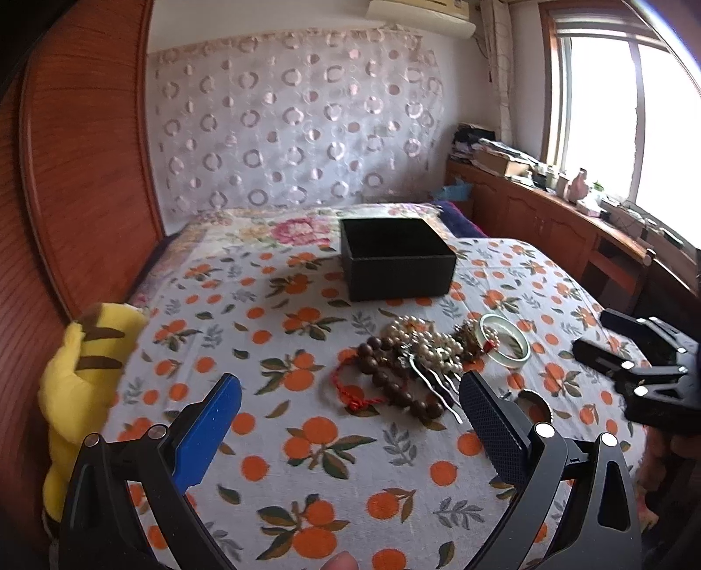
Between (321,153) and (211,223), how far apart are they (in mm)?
1113

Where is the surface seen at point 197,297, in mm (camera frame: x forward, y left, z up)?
(323, 206, 2)

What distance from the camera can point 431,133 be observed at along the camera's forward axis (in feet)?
6.109

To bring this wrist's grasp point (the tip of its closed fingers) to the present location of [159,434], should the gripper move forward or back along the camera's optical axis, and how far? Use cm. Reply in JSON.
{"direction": "back", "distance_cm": 7.0}

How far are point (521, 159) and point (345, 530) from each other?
2015mm

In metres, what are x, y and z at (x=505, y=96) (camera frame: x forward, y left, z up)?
(1.418, -1.231, 1.596)

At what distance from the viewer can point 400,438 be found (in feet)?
0.603

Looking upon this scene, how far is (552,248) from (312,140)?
178.8 centimetres

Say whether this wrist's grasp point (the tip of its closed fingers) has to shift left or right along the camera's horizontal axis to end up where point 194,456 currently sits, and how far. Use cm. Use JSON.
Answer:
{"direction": "left", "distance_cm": 4.9}

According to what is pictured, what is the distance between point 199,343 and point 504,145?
7.224 ft

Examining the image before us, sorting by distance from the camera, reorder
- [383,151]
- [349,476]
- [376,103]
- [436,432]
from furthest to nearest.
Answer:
[383,151], [376,103], [436,432], [349,476]

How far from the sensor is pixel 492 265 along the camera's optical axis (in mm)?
401

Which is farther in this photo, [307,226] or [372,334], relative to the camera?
[307,226]

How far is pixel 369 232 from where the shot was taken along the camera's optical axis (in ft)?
1.294

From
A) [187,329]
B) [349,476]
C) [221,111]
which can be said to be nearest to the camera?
[349,476]

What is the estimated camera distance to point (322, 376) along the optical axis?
232 mm

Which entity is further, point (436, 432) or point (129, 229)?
point (129, 229)

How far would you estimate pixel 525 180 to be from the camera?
1395mm

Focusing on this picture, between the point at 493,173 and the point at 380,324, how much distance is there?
71.74 inches

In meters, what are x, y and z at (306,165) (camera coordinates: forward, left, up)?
(1.889, 0.332, 1.019)

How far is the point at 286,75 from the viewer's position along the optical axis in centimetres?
142.5

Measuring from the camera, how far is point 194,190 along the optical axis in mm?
1765

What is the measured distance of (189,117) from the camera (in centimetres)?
141.8

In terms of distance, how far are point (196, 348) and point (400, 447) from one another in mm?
222

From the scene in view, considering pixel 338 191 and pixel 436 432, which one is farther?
pixel 338 191

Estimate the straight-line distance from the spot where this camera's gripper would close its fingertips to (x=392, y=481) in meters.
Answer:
0.101

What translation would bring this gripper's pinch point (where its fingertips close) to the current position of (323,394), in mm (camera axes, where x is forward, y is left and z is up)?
(87, 22, -46)
